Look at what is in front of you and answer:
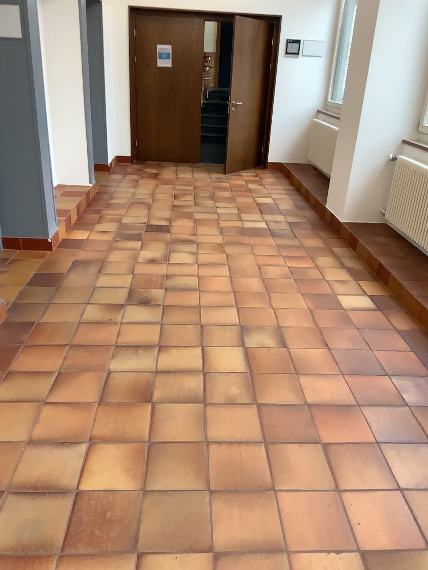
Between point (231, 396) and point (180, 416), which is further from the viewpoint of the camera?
point (231, 396)

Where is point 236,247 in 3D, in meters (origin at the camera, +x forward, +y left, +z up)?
(4.25, -0.21, 0.28)

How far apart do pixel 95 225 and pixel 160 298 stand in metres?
1.69

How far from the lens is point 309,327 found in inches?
118

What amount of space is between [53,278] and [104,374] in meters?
1.28

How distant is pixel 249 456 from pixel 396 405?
837 mm

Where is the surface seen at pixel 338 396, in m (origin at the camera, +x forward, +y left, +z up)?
(2.38, -0.63, -0.59)

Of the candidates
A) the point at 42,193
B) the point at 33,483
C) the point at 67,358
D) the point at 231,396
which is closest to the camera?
the point at 33,483

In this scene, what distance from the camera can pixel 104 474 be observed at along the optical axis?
1.84 m

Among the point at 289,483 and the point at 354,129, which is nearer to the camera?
the point at 289,483

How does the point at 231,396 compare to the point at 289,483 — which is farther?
the point at 231,396

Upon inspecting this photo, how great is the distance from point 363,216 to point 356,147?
68 cm

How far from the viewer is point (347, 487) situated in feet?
6.07

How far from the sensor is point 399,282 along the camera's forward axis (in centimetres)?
352

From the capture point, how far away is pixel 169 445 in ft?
6.56

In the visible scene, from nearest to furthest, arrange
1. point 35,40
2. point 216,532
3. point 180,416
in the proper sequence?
point 216,532 → point 180,416 → point 35,40

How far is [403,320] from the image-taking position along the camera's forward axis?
312cm

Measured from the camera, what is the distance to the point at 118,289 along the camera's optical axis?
11.0 feet

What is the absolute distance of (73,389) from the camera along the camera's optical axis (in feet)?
7.55

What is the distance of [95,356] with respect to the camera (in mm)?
2570

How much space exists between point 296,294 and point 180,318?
3.05 feet

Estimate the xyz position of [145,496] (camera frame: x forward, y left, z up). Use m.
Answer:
(1.75, 0.25, -0.81)

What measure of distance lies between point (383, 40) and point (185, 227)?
7.89ft
